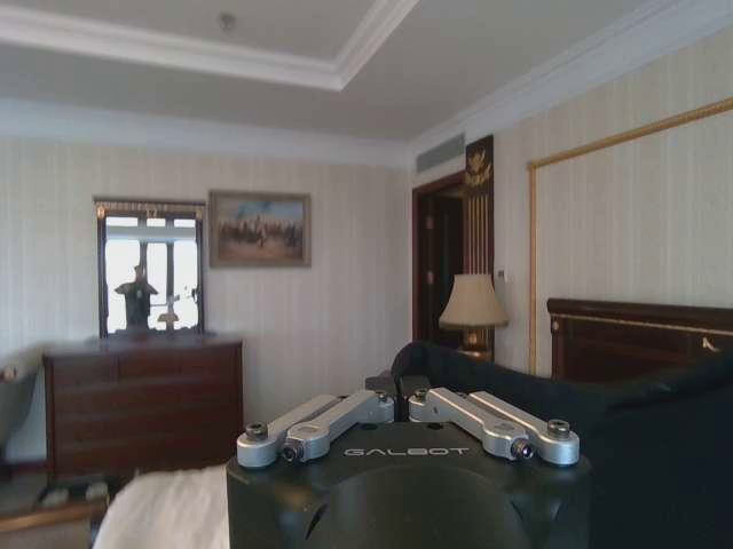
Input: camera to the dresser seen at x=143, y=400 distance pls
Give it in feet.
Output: 9.4
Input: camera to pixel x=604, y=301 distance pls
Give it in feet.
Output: 7.1
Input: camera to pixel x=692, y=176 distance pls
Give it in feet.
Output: 6.0
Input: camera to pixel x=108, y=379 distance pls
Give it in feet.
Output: 9.2
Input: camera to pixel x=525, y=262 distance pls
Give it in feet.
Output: 9.0
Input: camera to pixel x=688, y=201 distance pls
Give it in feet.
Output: 6.1
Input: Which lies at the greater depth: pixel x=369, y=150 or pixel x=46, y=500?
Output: pixel x=369, y=150
